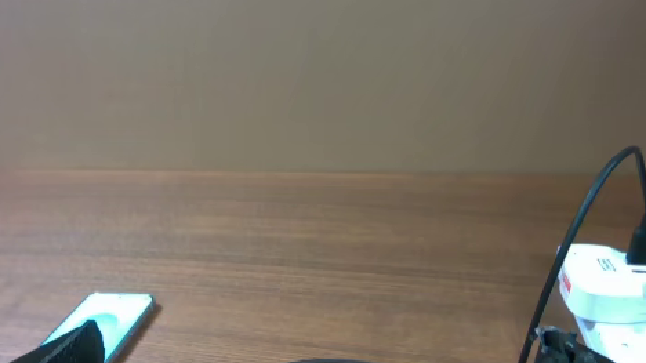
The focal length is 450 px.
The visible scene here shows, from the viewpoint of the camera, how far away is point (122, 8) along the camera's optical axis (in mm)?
606

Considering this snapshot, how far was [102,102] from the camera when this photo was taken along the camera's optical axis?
2.211 ft

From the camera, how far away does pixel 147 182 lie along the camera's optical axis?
665 mm

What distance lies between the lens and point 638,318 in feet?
1.006

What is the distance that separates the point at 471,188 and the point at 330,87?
0.228 metres

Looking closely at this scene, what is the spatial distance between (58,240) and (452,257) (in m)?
0.446

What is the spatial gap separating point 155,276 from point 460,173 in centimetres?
41.6

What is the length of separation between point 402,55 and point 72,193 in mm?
504

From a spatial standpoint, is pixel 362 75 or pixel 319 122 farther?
pixel 319 122

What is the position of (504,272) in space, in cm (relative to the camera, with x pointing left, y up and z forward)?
(-16.9, -8.5, 41.5)

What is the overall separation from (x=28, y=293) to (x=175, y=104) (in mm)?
323

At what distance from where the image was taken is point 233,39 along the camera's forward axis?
60.0cm

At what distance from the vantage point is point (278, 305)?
0.393 metres

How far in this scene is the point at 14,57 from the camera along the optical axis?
0.665 meters

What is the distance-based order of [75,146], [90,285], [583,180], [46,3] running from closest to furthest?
[90,285], [583,180], [46,3], [75,146]

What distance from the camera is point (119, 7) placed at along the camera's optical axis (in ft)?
1.988

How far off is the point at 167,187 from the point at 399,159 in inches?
13.18

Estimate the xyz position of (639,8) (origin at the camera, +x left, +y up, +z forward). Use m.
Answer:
(-0.360, 0.196, 0.509)

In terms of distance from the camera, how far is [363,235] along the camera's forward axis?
1.613 ft

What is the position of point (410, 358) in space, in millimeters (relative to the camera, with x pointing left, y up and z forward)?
(-65, -131, 330)

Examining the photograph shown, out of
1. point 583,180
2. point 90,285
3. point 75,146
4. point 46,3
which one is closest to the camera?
point 90,285

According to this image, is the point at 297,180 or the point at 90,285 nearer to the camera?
the point at 90,285

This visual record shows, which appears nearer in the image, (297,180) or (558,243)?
(558,243)
